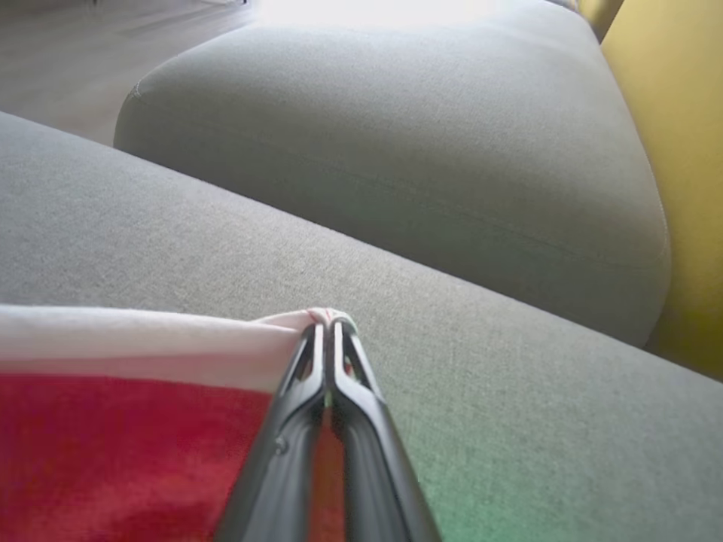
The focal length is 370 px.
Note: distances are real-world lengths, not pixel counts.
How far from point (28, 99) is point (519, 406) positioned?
4.714ft

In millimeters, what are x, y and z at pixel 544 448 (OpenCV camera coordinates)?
(74, 72, 158)

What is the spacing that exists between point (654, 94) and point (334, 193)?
0.416 metres

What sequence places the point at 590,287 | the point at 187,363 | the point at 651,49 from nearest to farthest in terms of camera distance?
the point at 187,363
the point at 590,287
the point at 651,49

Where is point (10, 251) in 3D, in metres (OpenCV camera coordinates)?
(-0.173, -0.010, 0.163)

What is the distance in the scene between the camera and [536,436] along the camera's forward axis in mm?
161

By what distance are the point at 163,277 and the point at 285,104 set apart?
265mm

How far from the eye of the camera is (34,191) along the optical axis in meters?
0.198

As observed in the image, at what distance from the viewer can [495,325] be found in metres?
0.196

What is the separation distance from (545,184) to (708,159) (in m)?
0.134

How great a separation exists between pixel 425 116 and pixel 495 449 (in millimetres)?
314

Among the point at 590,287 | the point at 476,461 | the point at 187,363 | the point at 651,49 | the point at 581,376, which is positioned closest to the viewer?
the point at 187,363

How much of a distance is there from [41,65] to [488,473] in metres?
1.708

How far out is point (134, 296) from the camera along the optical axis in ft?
0.528

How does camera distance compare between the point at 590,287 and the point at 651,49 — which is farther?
the point at 651,49

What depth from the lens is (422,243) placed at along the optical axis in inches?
13.17

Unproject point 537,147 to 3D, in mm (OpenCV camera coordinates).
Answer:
(166, -117, 370)

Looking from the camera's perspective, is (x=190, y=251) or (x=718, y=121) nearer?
(x=190, y=251)

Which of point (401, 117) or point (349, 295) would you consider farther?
point (401, 117)

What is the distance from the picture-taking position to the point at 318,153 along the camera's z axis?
34.4 centimetres

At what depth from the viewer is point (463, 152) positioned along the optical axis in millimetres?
359

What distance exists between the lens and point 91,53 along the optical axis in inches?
49.50

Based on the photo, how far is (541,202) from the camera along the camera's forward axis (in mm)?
341
